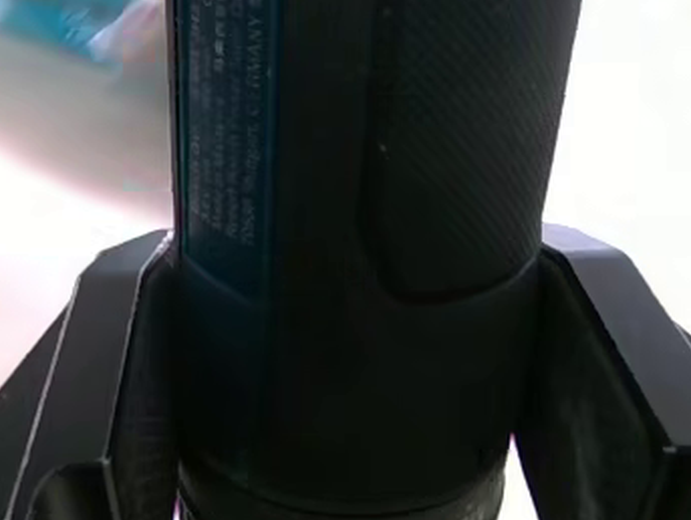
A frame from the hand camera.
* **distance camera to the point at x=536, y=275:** 7.7 cm
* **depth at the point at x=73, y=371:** 6.5 cm
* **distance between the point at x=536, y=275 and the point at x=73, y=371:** 4.3 cm
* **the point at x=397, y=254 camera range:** 6.5 cm
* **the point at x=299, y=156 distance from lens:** 6.1 cm
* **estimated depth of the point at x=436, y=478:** 7.7 cm
